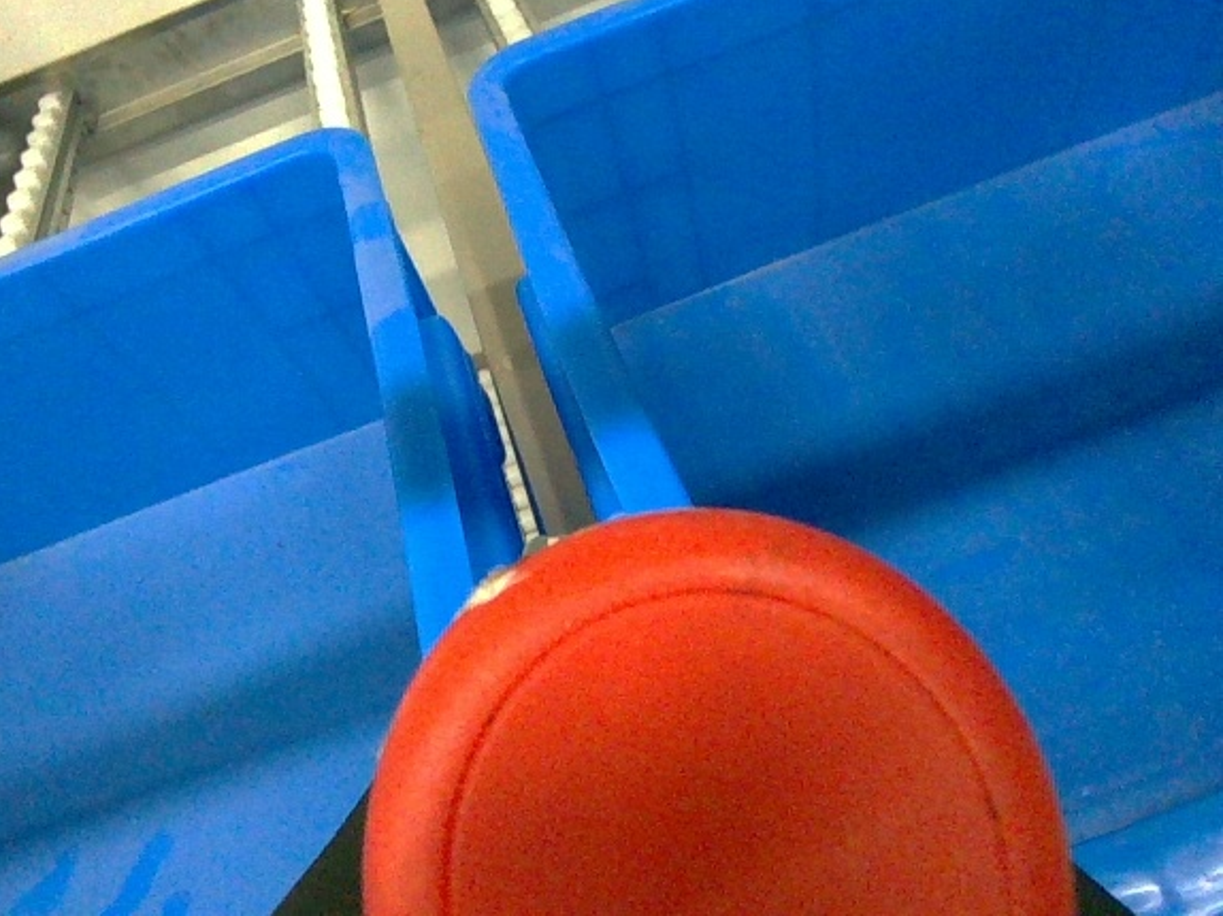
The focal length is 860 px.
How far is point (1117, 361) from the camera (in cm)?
37.2
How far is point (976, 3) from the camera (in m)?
0.358
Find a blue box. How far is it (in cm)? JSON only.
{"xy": [184, 491], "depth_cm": 44.7}
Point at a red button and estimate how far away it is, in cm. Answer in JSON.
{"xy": [714, 714], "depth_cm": 6.5}
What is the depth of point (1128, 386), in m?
0.364
